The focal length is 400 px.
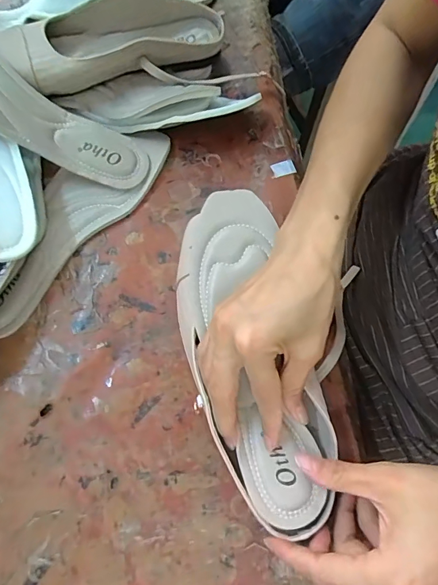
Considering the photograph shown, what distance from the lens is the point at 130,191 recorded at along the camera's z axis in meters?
0.38

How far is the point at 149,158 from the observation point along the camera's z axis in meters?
0.39

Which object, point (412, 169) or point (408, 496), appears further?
point (412, 169)

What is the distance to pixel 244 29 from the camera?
0.47m

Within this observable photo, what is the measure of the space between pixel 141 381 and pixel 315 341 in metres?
0.15

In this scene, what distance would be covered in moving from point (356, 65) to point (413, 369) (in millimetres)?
260

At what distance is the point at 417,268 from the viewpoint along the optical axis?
34.7 centimetres

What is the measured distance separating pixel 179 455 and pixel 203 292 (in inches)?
5.07

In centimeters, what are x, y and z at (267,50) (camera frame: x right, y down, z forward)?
(5.6, -27.7, 45.9)

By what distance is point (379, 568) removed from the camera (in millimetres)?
224

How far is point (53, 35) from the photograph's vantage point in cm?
41.7

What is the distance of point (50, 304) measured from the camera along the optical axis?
355 millimetres

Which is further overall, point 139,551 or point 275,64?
point 275,64

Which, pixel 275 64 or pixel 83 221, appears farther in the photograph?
pixel 275 64

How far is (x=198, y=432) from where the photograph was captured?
319 mm

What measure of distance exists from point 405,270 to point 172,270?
0.692 feet

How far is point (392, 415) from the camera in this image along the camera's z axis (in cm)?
37.4

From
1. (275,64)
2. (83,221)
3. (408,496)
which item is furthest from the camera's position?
(275,64)

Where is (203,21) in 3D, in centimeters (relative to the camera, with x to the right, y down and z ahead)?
(-1.8, -30.0, 44.2)

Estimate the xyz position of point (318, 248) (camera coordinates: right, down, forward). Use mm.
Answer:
(66, -29, 264)

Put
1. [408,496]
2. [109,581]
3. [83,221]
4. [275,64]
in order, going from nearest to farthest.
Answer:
[408,496] < [109,581] < [83,221] < [275,64]

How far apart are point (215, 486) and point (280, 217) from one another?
0.24 meters

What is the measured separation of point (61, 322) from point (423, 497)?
29.5cm
